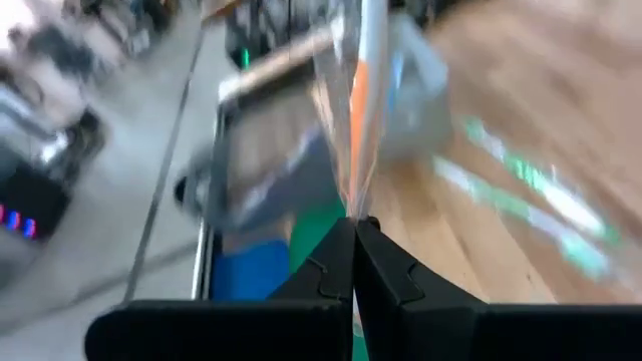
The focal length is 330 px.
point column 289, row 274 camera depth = 36.9 centimeters
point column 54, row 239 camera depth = 271.2 centimeters
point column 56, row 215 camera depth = 291.9 centimeters
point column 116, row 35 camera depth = 463.8 centimeters
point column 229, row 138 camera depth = 62.9 centimeters
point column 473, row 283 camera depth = 28.4 centimeters
